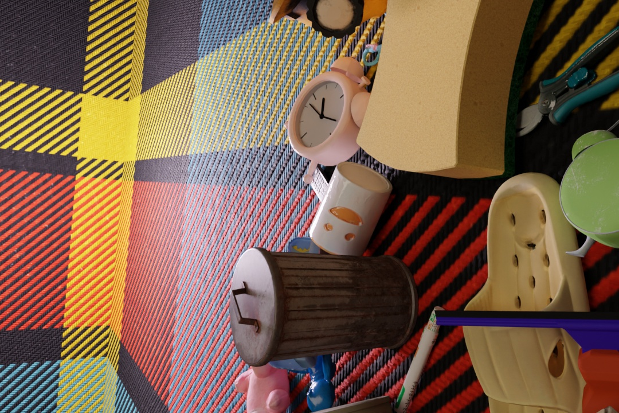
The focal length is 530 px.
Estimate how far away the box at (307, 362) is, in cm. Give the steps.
Endpoints: (309, 237), (292, 370)
Physical size ≈ 19.2 cm
Size in the image = √((309 - 292)² + (370 - 237)²) = 134 px
Depth = focal length × physical size / size in the image = 530 × 19.2 / 134 = 75.9 cm
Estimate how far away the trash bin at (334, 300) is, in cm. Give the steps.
Endpoints: (229, 307), (418, 307)
Physical size ≈ 22.7 cm
Size in the image = 418 - 229 = 189 px
Depth = focal length × physical size / size in the image = 530 × 22.7 / 189 = 63.7 cm
